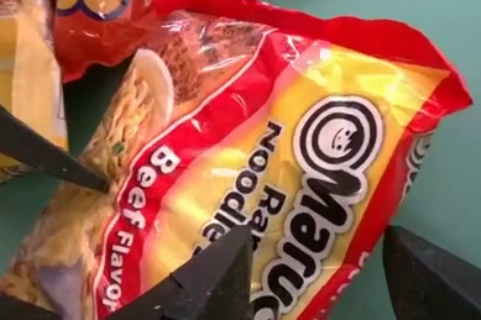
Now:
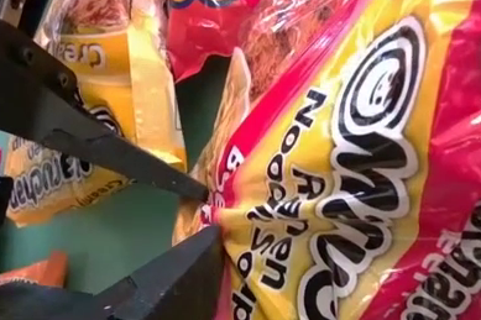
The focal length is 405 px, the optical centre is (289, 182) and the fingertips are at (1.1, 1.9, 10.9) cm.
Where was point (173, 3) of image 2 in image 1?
[56, 9]
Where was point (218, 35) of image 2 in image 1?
[101, 45]
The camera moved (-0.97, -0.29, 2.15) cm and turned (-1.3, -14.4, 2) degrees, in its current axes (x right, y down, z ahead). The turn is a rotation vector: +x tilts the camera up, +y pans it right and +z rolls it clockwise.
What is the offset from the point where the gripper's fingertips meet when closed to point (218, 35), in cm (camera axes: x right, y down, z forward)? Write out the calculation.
In image 1: (101, 45)
Lens distortion: small, but the shift is too small to rely on once the turn is undone
Depth by eye ≈ 15.1 cm
Right of the camera = (x - centre x) × depth / focal length = (218 - 289) × 15.1 / 405 = -2.6 cm
Down from the camera = (y - centre y) × depth / focal length = (35 - 182) × 15.1 / 405 = -5.5 cm
Offset = (right, down, depth) - fingertips = (-2.6, -5.5, 15.1) - (1.1, 1.9, 10.9) = (-3.7, -7.4, 4.2) cm
Would the fingertips close on that exact spot? no
